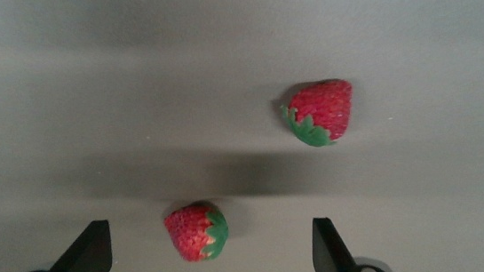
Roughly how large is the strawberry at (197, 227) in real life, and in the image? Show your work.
Physical span ≈ 3.2 cm
Edges: (187, 206), (212, 258)
Span in pixels = sqrt((212 - 187)^2 + (258 - 206)^2) = 58 px
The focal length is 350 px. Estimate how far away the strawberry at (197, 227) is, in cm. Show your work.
Depth = focal length * physical span / span in pixels = 350 * 3.2 / 58 = 19.3 cm
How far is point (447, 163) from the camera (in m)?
0.20
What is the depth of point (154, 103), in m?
0.19
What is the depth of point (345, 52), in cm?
17.7
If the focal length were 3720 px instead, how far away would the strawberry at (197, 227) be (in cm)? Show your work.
Depth = focal length * physical span / span in pixels = 3720 * 3.2 / 58 = 205.2 cm
